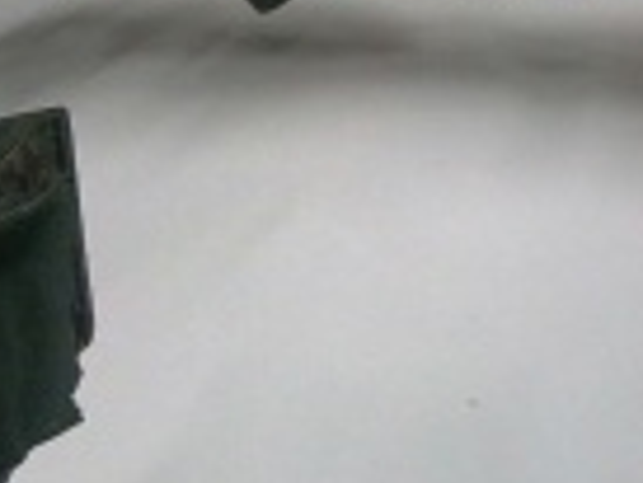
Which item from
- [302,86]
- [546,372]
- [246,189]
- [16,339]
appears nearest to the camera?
[16,339]

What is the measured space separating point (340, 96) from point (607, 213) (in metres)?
0.101

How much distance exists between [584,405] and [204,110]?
16.3 centimetres

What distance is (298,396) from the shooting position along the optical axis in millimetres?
242

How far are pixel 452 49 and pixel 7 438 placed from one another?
296 millimetres

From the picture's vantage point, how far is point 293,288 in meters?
0.269

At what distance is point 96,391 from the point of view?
24.6 cm

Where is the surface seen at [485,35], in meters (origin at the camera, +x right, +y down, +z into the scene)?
(0.061, -0.076, 0.367)

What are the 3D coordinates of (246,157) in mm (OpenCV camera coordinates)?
(-22, -26, 315)

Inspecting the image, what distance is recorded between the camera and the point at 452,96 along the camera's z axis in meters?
0.338

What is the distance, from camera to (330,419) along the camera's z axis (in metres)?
0.235

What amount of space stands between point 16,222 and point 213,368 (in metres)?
0.165

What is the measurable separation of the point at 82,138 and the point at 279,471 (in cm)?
14.4

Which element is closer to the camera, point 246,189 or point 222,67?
point 246,189

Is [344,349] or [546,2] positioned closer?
[344,349]

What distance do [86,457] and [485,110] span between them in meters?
0.168

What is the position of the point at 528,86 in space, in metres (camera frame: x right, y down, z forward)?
(0.071, -0.053, 0.340)

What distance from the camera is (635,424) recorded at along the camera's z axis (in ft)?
0.752

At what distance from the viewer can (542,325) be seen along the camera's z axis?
25.5 cm

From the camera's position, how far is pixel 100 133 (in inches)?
12.87

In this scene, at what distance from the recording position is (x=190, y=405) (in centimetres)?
24.1

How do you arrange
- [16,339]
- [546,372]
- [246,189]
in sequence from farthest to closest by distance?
[246,189]
[546,372]
[16,339]

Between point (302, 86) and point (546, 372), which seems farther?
point (302, 86)
